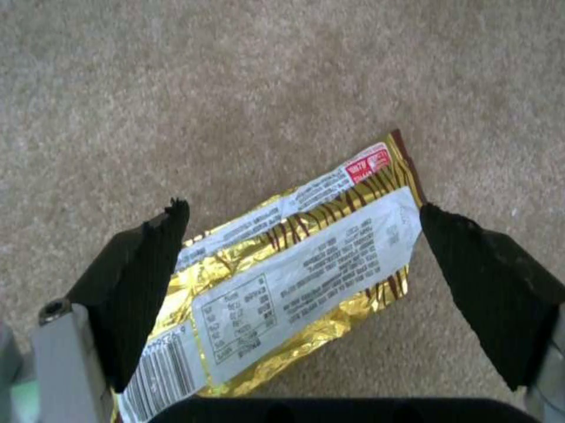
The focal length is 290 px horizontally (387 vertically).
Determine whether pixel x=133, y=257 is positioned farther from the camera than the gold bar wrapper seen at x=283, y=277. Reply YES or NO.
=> NO
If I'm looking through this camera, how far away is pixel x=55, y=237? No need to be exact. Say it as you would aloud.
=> One hundred fifty-seven millimetres
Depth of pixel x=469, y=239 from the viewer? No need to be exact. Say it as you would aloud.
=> Ninety-five millimetres
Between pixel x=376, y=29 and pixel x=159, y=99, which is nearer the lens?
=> Pixel x=159, y=99
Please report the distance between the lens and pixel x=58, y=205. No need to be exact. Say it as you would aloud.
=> One hundred sixty-one millimetres
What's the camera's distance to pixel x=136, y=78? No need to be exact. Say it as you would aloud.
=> One hundred eighty-five millimetres
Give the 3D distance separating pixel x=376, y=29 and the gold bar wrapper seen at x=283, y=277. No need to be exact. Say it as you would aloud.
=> One hundred sixty-five millimetres
